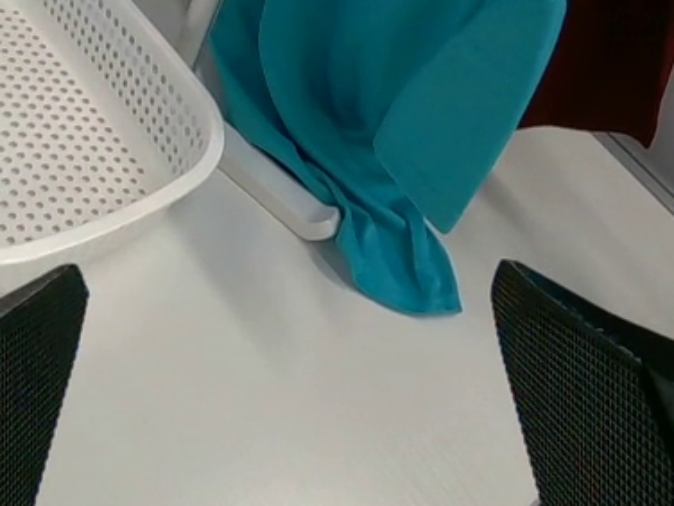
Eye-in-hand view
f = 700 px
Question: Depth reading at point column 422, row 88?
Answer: 17.4 inches.

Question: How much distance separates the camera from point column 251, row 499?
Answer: 18.0 inches.

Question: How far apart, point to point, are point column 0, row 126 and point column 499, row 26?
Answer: 15.1 inches.

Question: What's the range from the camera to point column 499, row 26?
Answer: 15.2 inches.

